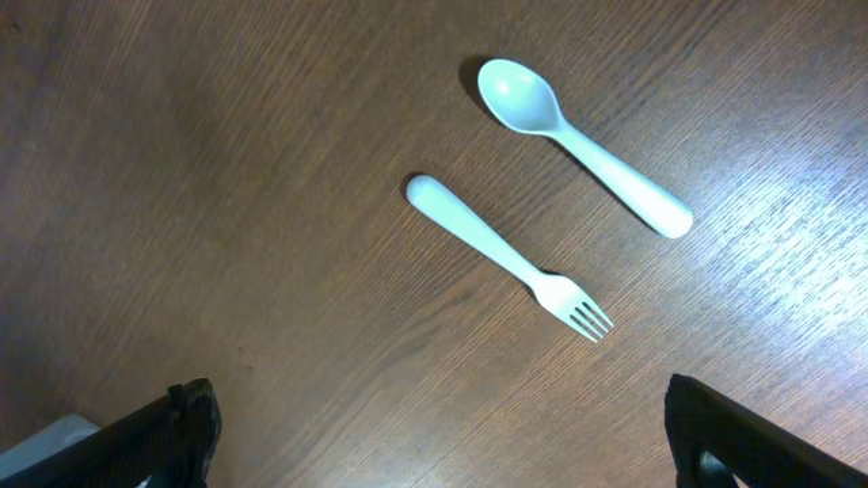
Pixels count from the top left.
Question: Is the white fork at <559, 293> positioned less than 40 centimetres from the arm's fingertips? (yes/no)
Answer: yes

